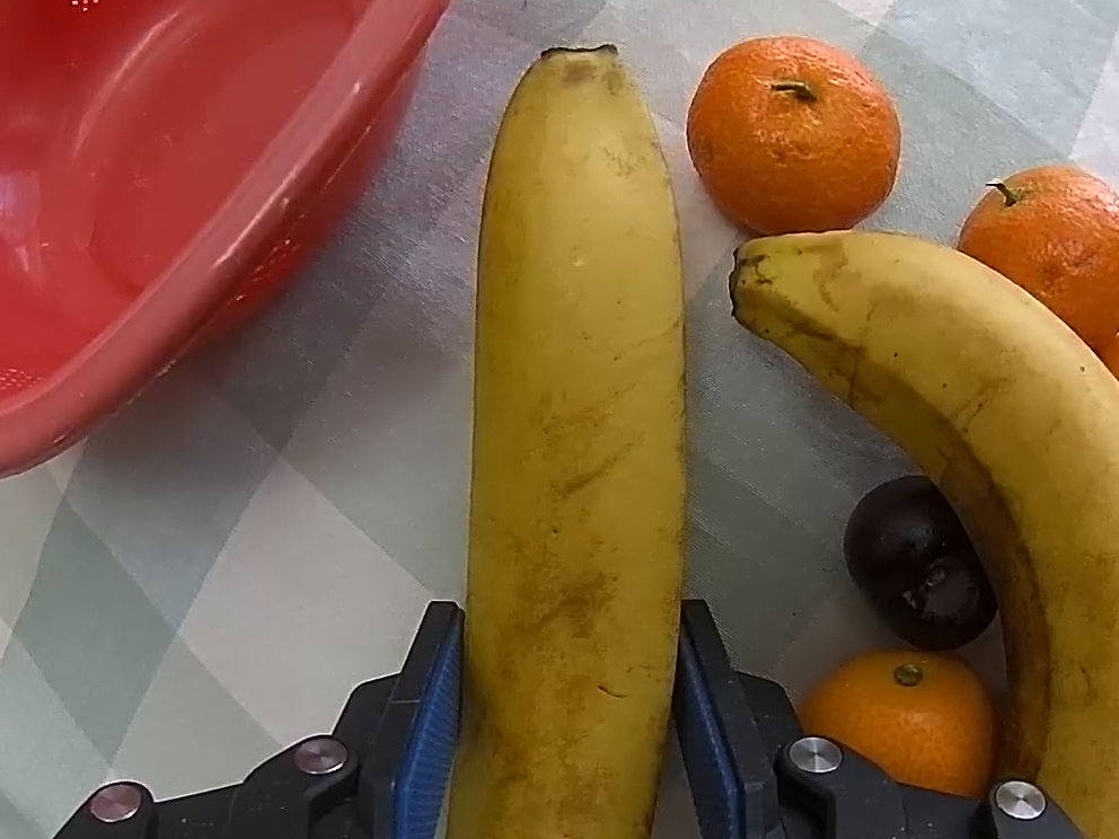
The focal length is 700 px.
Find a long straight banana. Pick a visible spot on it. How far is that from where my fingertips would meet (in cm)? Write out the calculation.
Where the fingertips would meet: pixel (562, 625), depth ≈ 13.1 cm
Long straight banana: pixel (576, 524), depth ≈ 9.2 cm
Forward = object depth - fingertip depth = 9.2 - 13.1 = -3.9 cm
Right of the fingertips ≈ 0.2 cm
Down from the fingertips ≈ -2.4 cm
Straight-line distance = √(forward² + right² + down²) = √((-3.9)² + 0.2² + (-2.4)²) = 4.6 cm
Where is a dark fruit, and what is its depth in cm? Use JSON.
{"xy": [909, 556], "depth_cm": 9.2}
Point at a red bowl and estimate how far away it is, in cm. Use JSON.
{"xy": [164, 97], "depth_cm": 14.2}
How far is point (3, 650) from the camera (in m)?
0.137
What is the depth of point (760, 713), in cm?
8.6
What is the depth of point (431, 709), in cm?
8.7
